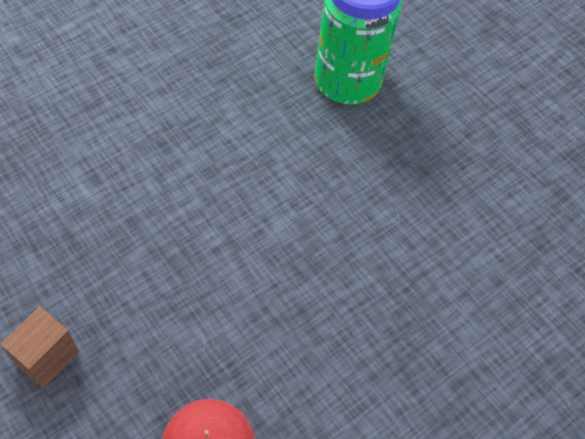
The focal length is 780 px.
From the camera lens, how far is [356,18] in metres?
0.602

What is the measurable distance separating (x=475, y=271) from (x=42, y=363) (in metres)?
0.333

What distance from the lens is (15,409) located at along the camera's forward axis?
1.775 ft

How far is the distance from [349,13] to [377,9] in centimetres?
2.1

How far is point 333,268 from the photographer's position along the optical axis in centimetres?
61.1

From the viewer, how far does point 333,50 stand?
0.637 m

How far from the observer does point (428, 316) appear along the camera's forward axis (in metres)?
0.596

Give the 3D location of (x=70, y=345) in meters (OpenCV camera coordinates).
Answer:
(-0.156, 0.089, 0.546)

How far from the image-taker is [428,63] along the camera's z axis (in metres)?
0.721

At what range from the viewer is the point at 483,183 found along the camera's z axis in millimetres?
660

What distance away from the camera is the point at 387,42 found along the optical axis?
2.067 feet

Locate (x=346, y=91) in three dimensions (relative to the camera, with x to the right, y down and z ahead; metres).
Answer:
(0.047, -0.110, 0.670)

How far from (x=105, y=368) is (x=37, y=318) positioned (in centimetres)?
6.4

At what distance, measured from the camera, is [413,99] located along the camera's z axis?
0.700m

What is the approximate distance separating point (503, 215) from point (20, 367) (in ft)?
1.291

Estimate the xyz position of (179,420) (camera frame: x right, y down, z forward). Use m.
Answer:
(-0.072, 0.128, 0.496)
